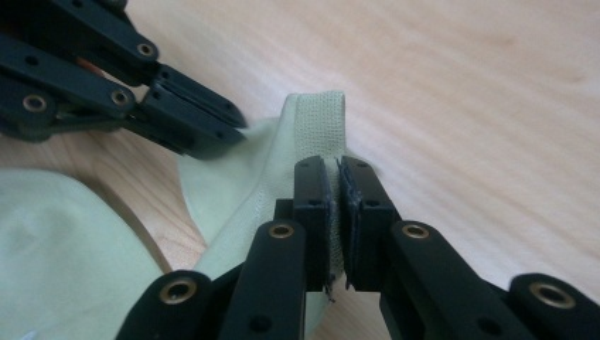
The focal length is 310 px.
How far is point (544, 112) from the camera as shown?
16.5 cm

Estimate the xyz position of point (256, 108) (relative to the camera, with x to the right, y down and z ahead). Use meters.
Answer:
(-0.023, -0.035, 0.172)

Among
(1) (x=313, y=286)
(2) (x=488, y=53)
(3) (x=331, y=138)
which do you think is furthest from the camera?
(2) (x=488, y=53)

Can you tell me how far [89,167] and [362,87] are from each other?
154 millimetres

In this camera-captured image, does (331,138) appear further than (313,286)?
Yes

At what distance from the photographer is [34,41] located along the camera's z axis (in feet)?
0.374

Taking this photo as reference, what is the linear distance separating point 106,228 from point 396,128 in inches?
5.96

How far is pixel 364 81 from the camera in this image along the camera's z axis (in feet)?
0.586

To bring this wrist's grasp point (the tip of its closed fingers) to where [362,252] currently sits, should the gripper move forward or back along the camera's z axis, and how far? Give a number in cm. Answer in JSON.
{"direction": "back", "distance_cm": 3.4}

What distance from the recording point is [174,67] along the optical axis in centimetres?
18.8

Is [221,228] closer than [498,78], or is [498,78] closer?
[221,228]

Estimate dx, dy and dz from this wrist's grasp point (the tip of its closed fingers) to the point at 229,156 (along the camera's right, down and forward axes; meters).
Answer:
(-0.042, -0.015, 0.036)

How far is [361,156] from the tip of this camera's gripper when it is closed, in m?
0.053

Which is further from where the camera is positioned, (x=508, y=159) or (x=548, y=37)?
(x=548, y=37)

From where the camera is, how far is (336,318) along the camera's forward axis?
0.411ft

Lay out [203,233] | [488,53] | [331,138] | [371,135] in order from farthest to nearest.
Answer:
1. [488,53]
2. [371,135]
3. [203,233]
4. [331,138]

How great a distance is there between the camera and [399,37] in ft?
0.635

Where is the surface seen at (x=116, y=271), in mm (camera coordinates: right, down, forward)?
(-80, 44, 133)

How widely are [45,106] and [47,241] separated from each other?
0.262ft

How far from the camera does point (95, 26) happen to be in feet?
0.367

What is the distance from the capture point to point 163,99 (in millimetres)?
123

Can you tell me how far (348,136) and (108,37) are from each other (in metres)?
0.114

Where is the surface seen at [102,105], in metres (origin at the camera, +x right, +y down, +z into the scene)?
(-0.065, -0.022, 0.101)

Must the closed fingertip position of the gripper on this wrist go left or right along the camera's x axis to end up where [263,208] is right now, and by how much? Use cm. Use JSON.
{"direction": "left", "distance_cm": 2.2}

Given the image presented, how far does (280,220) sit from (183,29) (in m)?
0.181

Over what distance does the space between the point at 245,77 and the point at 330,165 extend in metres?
0.102

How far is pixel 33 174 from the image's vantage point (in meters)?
0.148
